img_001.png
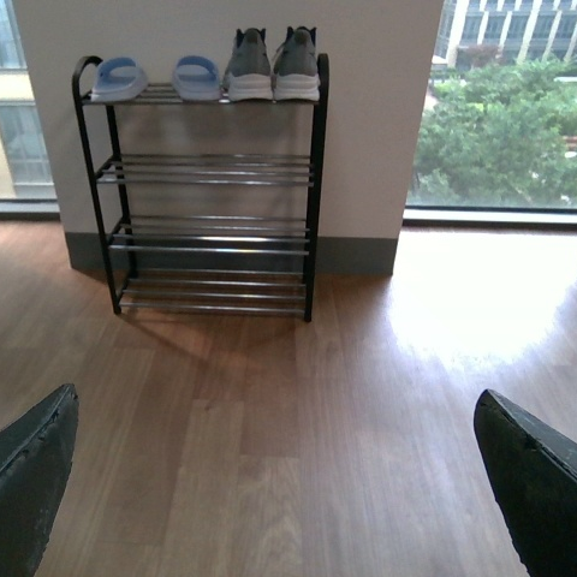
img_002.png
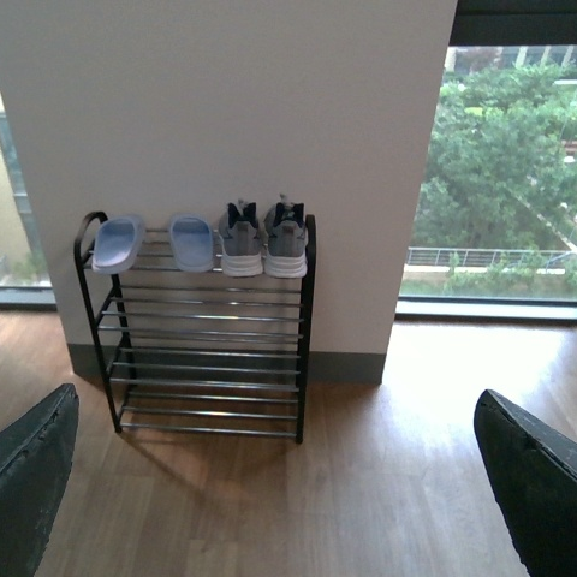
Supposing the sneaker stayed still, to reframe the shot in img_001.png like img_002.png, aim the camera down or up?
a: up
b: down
a
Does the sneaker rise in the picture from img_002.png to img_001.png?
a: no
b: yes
b
